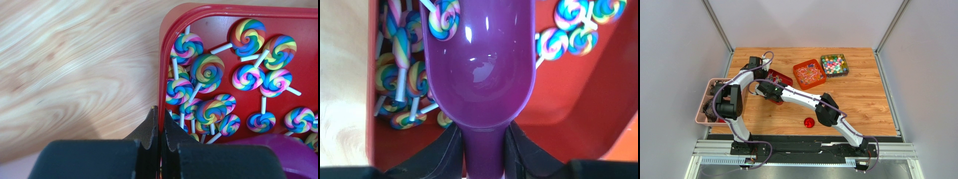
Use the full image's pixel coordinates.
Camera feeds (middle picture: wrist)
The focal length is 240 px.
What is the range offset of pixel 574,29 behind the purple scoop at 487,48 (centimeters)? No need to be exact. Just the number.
7
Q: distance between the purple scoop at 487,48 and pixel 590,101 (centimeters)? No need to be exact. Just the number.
14
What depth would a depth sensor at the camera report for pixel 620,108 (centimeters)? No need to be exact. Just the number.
19
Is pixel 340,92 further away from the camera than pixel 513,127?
Yes.
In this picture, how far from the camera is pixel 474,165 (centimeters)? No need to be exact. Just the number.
11
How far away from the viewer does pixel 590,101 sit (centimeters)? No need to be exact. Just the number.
21
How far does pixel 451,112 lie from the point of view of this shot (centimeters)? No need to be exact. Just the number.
10
